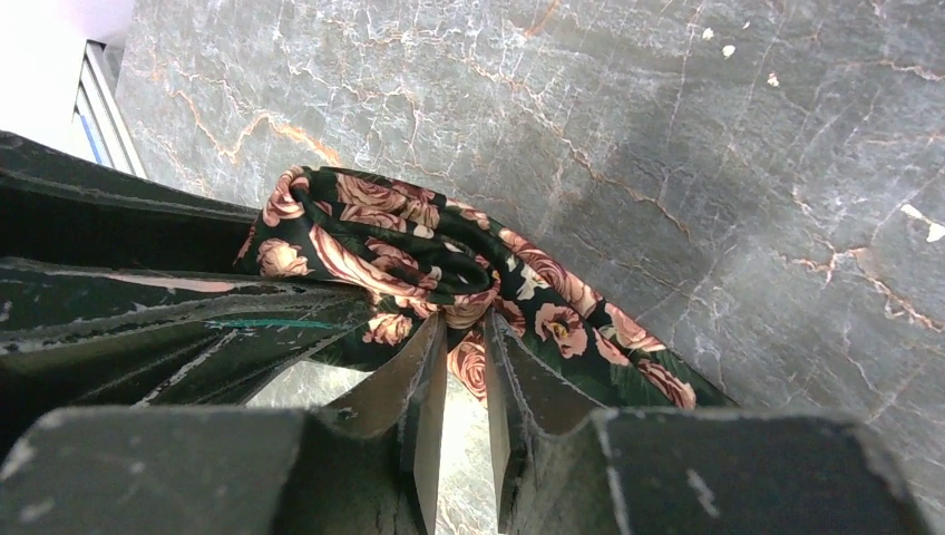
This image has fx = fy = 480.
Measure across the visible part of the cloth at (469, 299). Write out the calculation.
Physical span ≈ 11.4 cm
Edge pixels: (246, 240), (677, 355)
Span in the image = √((677 − 246)² + (355 − 240)²) = 446 px
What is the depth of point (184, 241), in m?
0.118
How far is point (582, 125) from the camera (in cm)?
14.7
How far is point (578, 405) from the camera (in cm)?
8.0
